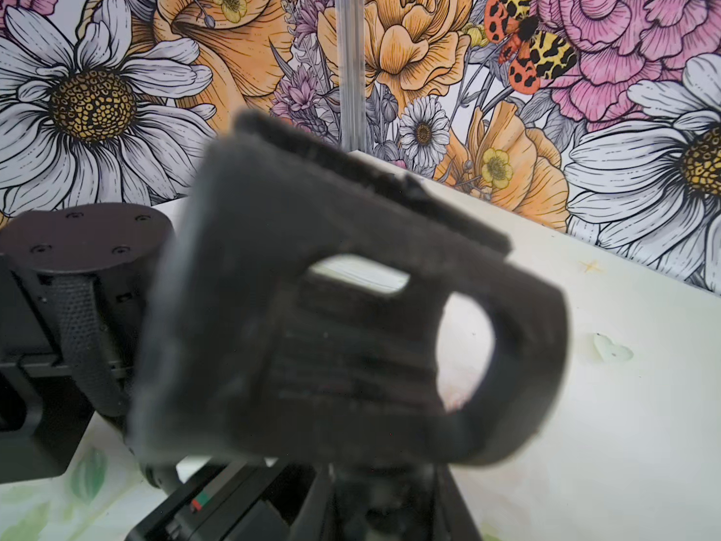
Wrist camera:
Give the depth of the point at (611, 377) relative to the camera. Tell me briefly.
It's 0.268 m away.

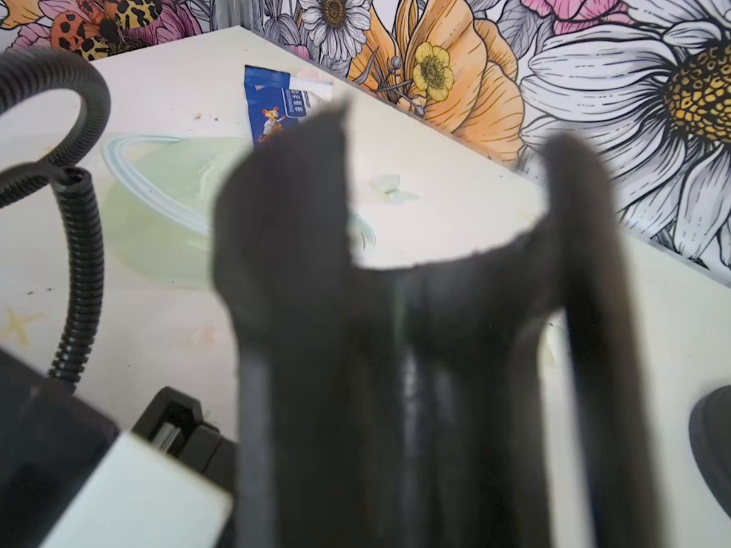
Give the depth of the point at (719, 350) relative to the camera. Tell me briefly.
It's 0.330 m away.

